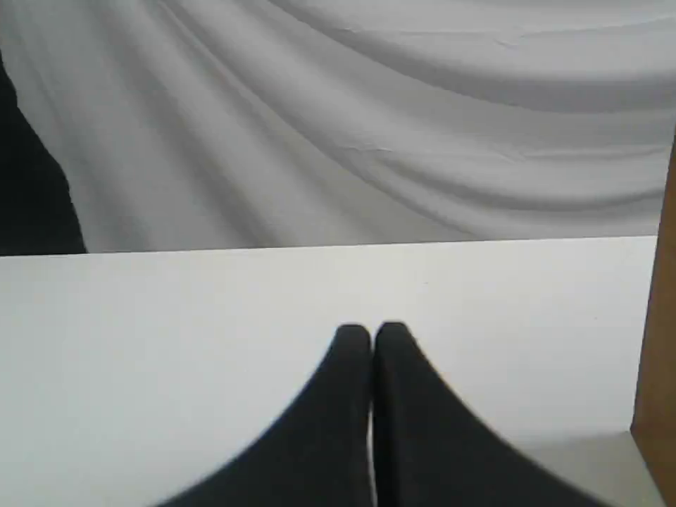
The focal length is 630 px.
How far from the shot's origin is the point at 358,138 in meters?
1.311

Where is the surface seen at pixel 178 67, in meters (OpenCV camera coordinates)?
(-0.329, -0.384, 1.312)

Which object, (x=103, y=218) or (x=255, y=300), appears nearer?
(x=255, y=300)

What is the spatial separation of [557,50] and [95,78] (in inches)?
37.26

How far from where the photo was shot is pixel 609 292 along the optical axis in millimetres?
588

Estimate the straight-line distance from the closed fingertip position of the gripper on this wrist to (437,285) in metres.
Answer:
0.511

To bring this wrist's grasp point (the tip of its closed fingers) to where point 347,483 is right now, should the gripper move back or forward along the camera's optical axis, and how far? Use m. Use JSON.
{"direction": "back", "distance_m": 0.057}

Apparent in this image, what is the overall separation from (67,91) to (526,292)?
115.9 cm

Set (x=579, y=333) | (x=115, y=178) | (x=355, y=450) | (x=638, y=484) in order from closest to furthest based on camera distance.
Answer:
(x=355, y=450), (x=638, y=484), (x=579, y=333), (x=115, y=178)

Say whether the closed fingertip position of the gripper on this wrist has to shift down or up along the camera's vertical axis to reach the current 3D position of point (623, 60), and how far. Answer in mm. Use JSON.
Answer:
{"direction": "up", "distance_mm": 382}

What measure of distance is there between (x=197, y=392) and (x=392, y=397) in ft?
1.430

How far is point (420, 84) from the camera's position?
4.058 feet

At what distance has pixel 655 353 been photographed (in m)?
0.371

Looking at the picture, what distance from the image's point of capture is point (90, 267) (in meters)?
0.729

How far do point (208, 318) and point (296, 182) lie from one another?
805 mm

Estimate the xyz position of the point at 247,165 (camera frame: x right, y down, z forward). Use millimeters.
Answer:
(-196, -191, 1378)

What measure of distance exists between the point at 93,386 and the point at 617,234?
115.9 centimetres

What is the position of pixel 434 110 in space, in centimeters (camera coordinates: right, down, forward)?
(19.5, -28.7, 125.7)

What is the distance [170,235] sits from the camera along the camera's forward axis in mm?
1483

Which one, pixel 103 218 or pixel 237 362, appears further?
pixel 103 218

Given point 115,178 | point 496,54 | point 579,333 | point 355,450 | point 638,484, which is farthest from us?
point 115,178

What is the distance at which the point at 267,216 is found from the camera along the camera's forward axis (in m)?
1.420

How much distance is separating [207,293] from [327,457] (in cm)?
58.9

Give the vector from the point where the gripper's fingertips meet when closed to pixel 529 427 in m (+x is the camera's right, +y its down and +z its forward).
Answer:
(0.123, 0.095, 0.312)

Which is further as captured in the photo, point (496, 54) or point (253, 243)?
point (253, 243)

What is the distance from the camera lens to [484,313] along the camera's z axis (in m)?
0.572

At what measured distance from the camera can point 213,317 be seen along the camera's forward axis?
60.1cm
